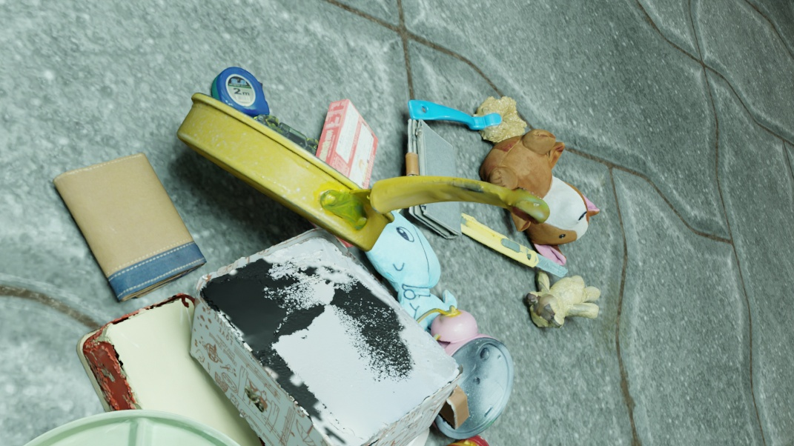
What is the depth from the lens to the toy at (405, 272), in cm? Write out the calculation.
Edge pixels: (392, 212), (456, 301)
True span parallel to the image plane ≈ 12.7 cm
Apparent span = sqrt((456 - 392)^2 + (301 - 212)^2) = 110 px
Focal length ≈ 680 px
Depth = focal length * true span / apparent span = 680 * 12.7 / 110 = 78.5 cm
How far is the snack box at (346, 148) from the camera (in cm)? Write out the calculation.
Edge pixels: (331, 102), (366, 187)
True span parallel to the image plane ≈ 10.2 cm
Apparent span = sqrt((366 - 331)^2 + (187 - 102)^2) = 92 px
Depth = focal length * true span / apparent span = 680 * 10.2 / 92 = 75.4 cm
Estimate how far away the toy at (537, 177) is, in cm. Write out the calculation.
Edge pixels: (488, 153), (565, 262)
True span parallel to the image plane ≈ 18.9 cm
Apparent span = sqrt((565 - 488)^2 + (262 - 153)^2) = 133 px
Depth = focal length * true span / apparent span = 680 * 18.9 / 133 = 96.6 cm
